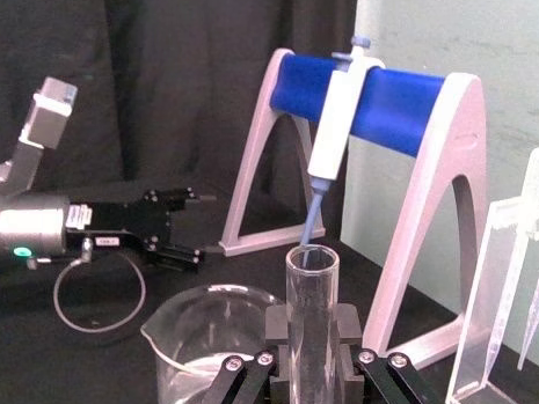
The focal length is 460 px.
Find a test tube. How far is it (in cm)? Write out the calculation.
Position in the image: (312, 263)
Edge pixels: (288, 328), (336, 328)
Span in the image = 336 − 288 = 48 px
Actual span ≈ 1.5 cm
Depth = focal length × actual span ÷ span in the image = 460 × 1.5 ÷ 48 = 14.4 cm
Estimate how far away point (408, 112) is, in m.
0.392
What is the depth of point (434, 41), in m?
0.824
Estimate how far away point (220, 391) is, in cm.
12.3
